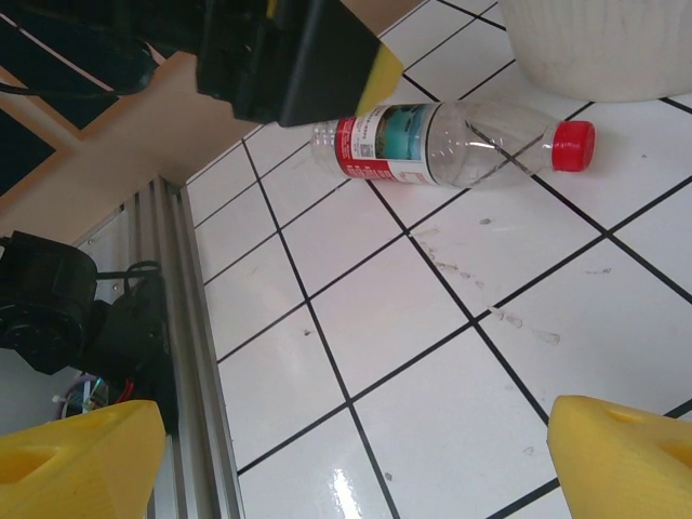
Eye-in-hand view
does pixel (236, 260) exceed 300 mm in distance from the camera
yes
How far does the aluminium rail at pixel (185, 325) lie from the point of view of this shot, in millimeters?
416
What distance is pixel (626, 76) from the camera at, in millimeters?
289
How far apart are the aluminium rail at pixel (185, 325) and pixel (236, 260) in real space, point to point, in millimeters?
81
pixel (461, 135) further than 150 mm from cam
yes
How far is pixel (310, 205) from pixel (626, 76), in millimeters?
273
How far is pixel (205, 274) from me, looking through this camera, in millimeters?
449
I'd like to know how much farther pixel (136, 218) is than pixel (375, 129) from where the camera is. Answer in millimeters.
261
